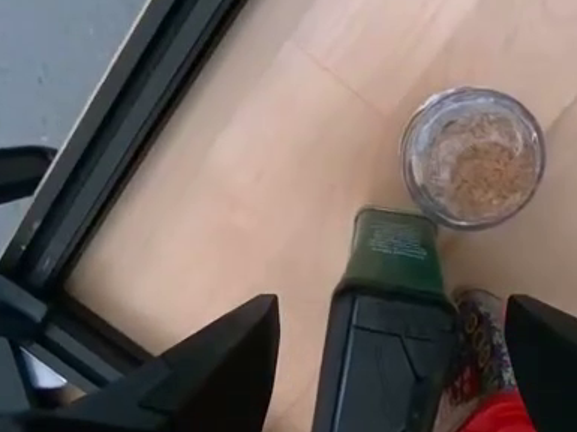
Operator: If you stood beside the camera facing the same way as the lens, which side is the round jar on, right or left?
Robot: right
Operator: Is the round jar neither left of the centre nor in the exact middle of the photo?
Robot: yes
